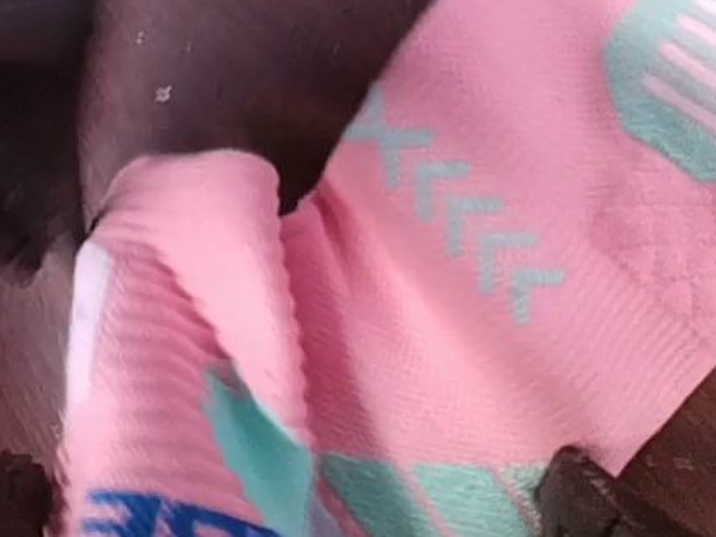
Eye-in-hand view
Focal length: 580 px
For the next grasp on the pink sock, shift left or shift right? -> right
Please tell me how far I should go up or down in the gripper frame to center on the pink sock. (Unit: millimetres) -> up: 41 millimeters
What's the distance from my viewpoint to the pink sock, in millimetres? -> approximately 103 millimeters
